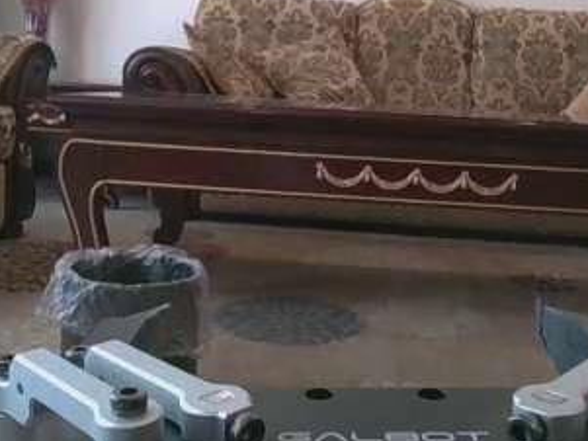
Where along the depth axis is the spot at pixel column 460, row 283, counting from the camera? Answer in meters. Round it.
2.2 metres
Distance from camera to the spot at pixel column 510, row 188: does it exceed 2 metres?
no
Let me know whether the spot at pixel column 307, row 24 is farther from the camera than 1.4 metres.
yes
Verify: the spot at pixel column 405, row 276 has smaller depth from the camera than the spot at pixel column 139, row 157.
no
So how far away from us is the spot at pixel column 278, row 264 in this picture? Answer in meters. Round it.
2.4 metres
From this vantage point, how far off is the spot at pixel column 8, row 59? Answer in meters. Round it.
2.4 metres
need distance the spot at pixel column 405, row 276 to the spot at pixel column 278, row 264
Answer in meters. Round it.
0.4 metres
